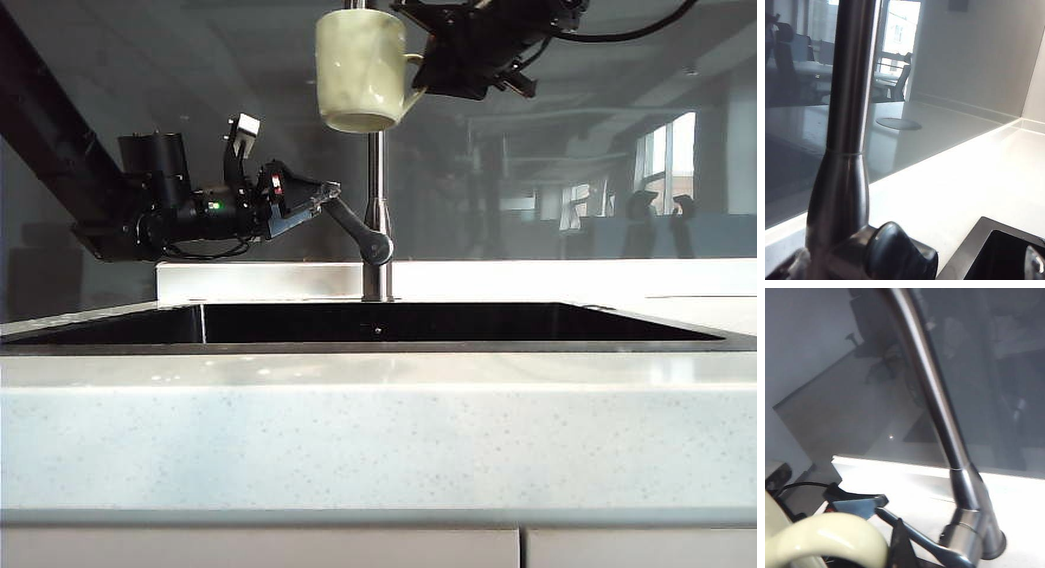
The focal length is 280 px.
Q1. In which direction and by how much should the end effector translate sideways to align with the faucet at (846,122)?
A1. 2.0 inches left

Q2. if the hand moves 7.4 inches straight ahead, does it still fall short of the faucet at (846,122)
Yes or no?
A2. no

